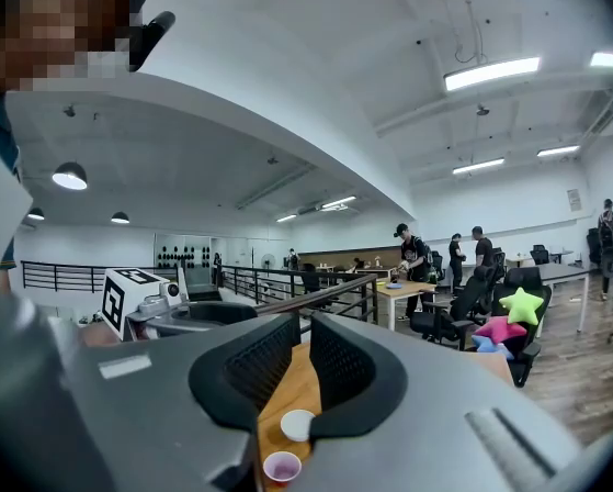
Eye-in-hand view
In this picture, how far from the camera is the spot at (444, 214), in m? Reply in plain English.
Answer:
The photo places the spot at (444, 214) at a depth of 4.2 meters.
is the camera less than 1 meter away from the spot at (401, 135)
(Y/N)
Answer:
N
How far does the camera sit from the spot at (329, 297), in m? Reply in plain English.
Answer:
Measured from the camera, the spot at (329, 297) is 1.3 meters away.
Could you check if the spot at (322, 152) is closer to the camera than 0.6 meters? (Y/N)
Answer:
N
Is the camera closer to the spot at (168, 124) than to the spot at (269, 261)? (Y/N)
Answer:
Y
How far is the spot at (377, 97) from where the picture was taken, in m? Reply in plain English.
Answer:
The camera depth at the spot at (377, 97) is 2.0 meters.
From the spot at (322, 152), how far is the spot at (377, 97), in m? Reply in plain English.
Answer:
The direct distance between the spot at (322, 152) and the spot at (377, 97) works out to 2.0 meters.
